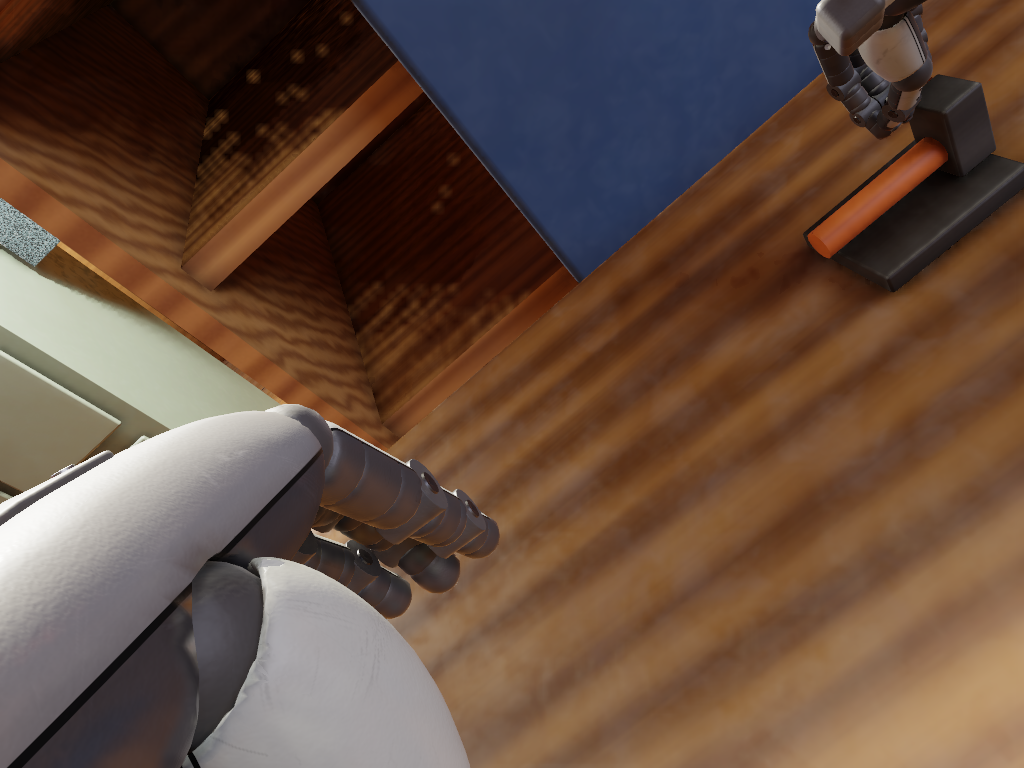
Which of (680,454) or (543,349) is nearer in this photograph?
(680,454)

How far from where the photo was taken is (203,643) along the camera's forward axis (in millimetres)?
68

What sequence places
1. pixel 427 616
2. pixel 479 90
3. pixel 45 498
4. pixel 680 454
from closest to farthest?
pixel 45 498, pixel 680 454, pixel 427 616, pixel 479 90

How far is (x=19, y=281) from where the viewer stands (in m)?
1.820

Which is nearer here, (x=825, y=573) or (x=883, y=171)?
(x=825, y=573)

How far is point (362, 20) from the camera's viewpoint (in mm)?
994

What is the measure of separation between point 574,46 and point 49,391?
5.361ft

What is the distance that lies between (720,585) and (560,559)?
111 millimetres

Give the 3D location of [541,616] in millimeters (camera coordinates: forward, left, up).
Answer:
(440, -18, -145)

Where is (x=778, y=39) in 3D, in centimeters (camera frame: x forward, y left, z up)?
(74.0, -28.0, 36.1)

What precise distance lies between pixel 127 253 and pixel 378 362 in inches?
16.81

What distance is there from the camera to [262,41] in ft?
4.996

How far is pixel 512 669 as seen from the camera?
1.411ft

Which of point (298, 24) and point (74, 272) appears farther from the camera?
point (74, 272)

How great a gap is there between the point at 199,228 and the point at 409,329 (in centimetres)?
33.5

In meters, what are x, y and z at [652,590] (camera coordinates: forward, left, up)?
(0.405, -0.081, -0.118)

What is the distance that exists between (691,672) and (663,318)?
262 millimetres

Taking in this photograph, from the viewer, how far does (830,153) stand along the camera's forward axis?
0.530 m

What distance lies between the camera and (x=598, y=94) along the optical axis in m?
0.710

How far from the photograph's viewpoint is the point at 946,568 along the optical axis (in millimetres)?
322

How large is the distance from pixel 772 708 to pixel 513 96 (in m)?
0.570

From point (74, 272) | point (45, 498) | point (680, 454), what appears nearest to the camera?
point (45, 498)

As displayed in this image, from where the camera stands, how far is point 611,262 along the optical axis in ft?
2.018
